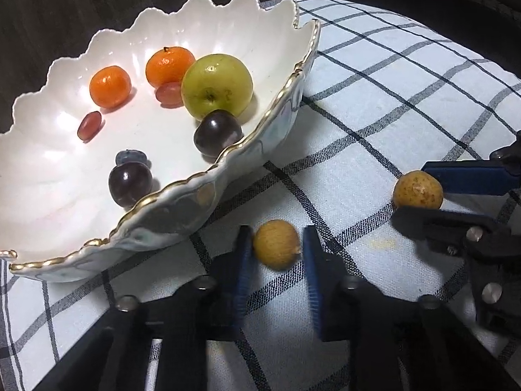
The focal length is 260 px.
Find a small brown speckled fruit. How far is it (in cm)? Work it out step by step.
Pixel: (276, 238)
Edge pixels: (264, 264), (289, 223)
Size in the image = sqrt((289 - 264)^2 + (264 - 223)^2) = 48 px
Actual size: about 2.2 cm
Depth = focal length * actual size / size in the image = 260 * 2.2 / 48 = 11.9 cm
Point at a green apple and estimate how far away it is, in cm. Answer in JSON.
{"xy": [217, 81], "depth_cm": 14.9}
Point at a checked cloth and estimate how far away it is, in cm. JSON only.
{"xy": [394, 96], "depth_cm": 18.9}
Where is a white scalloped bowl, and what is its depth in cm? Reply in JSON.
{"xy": [54, 219], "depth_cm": 13.0}
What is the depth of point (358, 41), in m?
0.250
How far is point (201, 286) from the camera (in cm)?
7.7
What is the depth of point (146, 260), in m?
0.126
